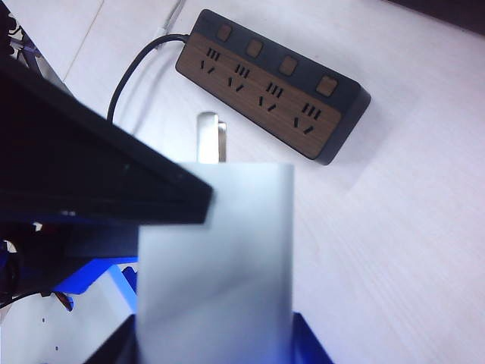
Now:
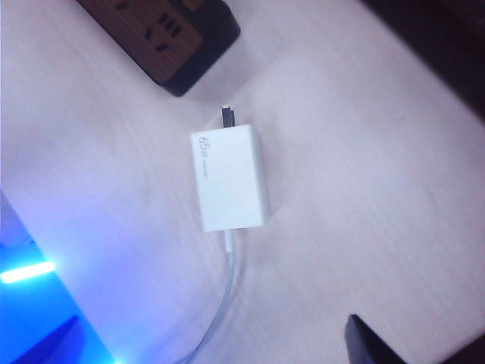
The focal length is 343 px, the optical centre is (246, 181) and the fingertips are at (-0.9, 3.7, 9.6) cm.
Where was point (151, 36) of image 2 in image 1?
[298, 123]
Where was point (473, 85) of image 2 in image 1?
out of view
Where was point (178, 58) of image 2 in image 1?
[323, 134]
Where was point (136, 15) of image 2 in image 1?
[284, 111]
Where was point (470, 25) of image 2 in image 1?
out of view
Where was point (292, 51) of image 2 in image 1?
[425, 101]
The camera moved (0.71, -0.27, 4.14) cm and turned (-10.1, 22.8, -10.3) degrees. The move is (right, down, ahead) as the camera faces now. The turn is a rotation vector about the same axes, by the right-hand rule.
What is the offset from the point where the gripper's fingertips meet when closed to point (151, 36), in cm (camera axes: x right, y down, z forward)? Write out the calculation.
Same point in image 1: (298, 123)
Lens distortion: small, but the shift is too small to rely on once the turn is undone
Depth by eye ≈ 23.4 cm
Right of the camera ≈ -6.4 cm
Down from the camera ≈ -9.7 cm
From the fingertips = (right, down, depth) − fingertips = (-6.4, -9.7, 23.4) − (-0.9, 3.7, 9.6) = (-5.5, -13.4, 13.8) cm
If I closed now, would that point be between the fingertips? no
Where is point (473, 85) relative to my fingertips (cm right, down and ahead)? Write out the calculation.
Same point in image 1: out of view, so can't triangulate
Depth by eye ≈ 21.5 cm
Right of the camera = (x − centre x) × depth ÷ focal length = (473 − 246) × 21.5 ÷ 343 = 14.2 cm
Down from the camera = (y − centre y) × depth ÷ focal length = (85 − 181) × 21.5 ÷ 343 = -6.0 cm
From the fingertips = (right, down, depth) − fingertips = (14.2, -6.0, 21.5) − (-0.9, 3.7, 9.6) = (15.1, -9.7, 11.9) cm
If I closed now, would that point be between the fingertips? no
